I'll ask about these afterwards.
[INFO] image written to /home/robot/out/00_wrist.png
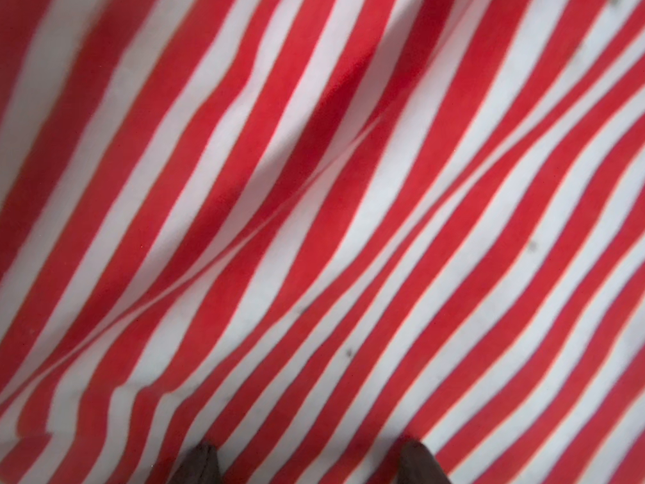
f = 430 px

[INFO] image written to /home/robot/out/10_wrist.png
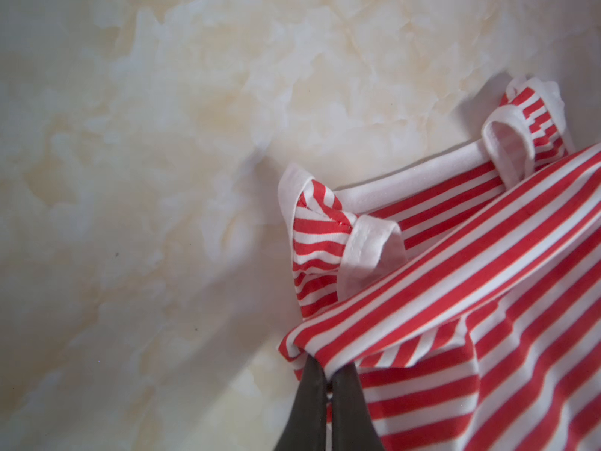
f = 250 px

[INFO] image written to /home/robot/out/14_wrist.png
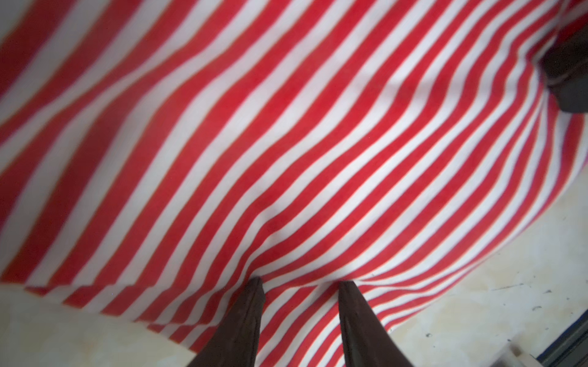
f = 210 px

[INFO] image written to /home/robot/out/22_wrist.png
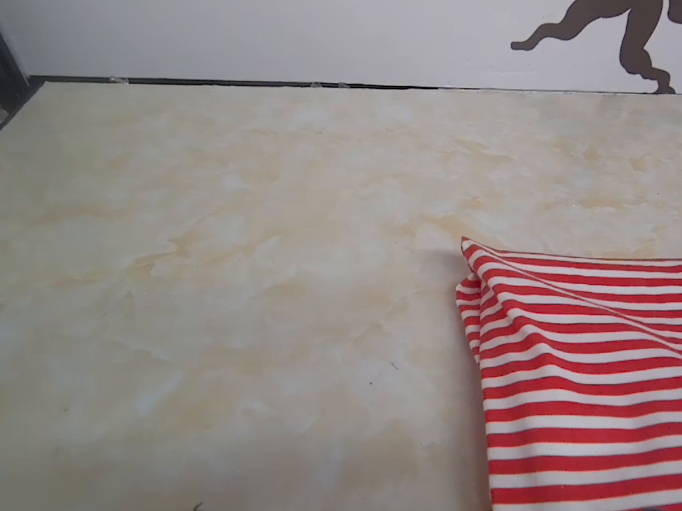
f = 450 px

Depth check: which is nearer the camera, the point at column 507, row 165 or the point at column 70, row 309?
The point at column 70, row 309
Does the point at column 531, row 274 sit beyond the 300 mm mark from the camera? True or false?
False
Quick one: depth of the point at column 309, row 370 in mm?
215 mm
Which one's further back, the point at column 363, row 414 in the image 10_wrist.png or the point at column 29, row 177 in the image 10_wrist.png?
The point at column 29, row 177 in the image 10_wrist.png
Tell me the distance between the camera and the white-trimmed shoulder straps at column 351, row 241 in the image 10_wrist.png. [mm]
104 mm
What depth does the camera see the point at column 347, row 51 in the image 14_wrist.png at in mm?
62 mm
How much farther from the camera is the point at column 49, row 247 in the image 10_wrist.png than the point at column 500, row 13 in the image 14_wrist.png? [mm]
47 mm
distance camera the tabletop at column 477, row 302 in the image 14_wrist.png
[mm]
141 mm
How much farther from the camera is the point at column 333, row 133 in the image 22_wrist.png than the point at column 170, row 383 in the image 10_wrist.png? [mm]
255 mm
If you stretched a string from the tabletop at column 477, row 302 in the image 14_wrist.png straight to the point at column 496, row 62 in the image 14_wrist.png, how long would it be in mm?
146 mm
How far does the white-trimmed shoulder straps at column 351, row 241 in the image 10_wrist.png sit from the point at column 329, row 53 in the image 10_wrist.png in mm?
96 mm
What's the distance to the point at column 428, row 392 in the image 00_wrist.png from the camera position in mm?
91 mm
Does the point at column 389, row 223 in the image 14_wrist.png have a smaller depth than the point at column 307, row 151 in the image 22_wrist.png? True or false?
True
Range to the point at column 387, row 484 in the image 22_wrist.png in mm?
174 mm
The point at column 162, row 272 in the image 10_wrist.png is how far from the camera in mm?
121 mm
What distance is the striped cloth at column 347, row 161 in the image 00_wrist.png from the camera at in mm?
78 mm
